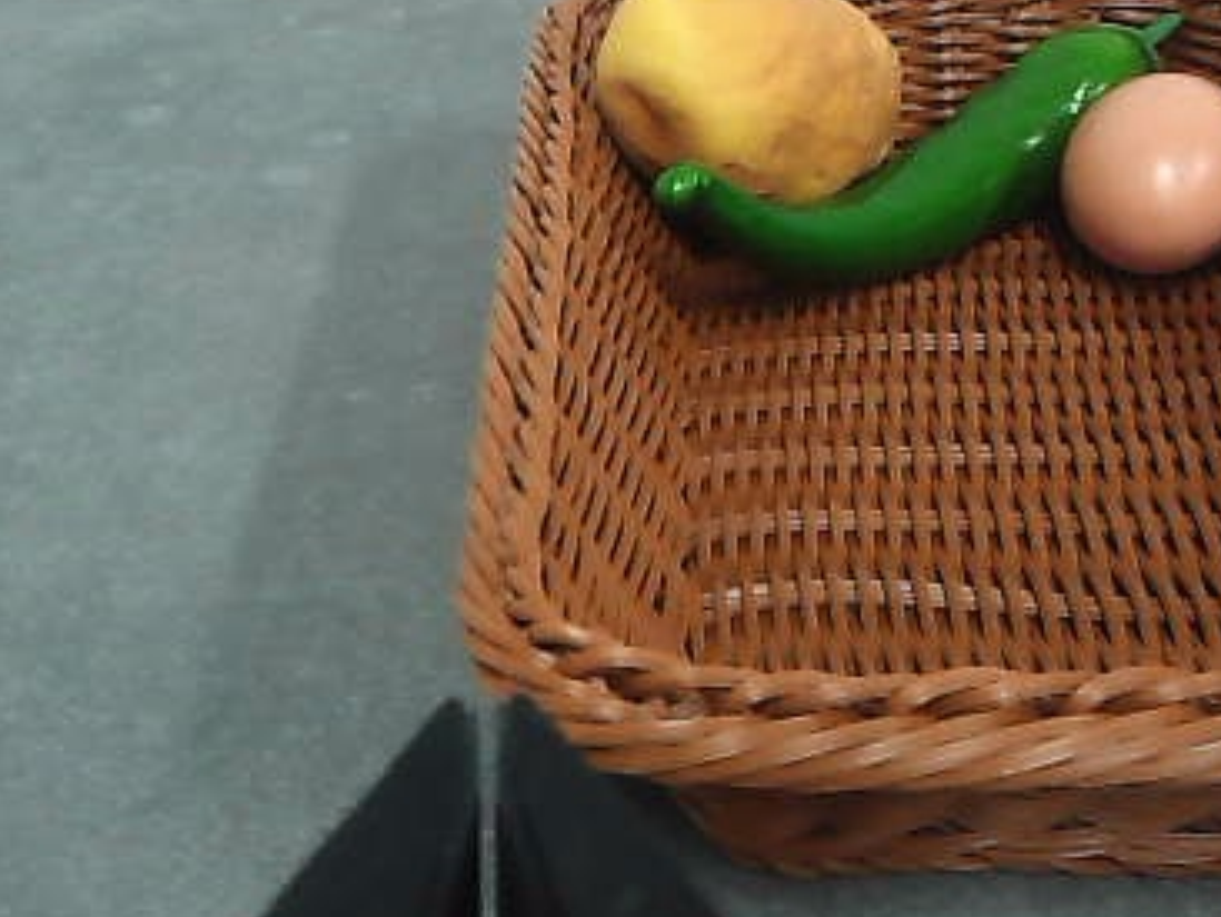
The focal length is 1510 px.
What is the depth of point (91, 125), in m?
0.538
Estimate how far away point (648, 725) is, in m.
0.197
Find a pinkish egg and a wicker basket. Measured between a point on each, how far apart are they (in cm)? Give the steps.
Pinkish egg: pixel (1162, 168), depth ≈ 34.5 cm
Wicker basket: pixel (999, 745), depth ≈ 19.2 cm
Gap across the image ≈ 12.9 cm
Depth gap = 34.5 − 19.2 = 15.3 cm
Straight-line distance = √(gap across the image² + depth gap²) = √(12.9² + 15.3²) = 20.0 cm
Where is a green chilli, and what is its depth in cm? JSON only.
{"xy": [915, 178], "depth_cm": 36.8}
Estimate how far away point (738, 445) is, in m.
0.328
